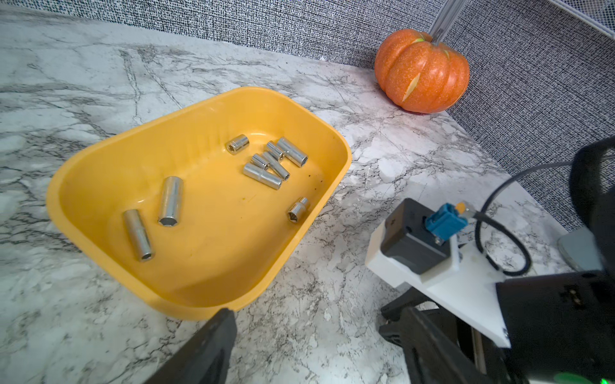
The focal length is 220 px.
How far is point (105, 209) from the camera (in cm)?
17.3
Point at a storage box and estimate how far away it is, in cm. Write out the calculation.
Location: (133, 156)
Endpoints: (130, 129), (290, 255)
Span in pixels = sqrt((290 - 130)^2 + (255 - 129)^2) = 204 px
Real span ≈ 15.7 cm
Distance from the camera = focal length * real span / span in pixels = 220 * 15.7 / 204 = 16.9 cm
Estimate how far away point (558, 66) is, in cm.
46.7
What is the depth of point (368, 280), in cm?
23.7
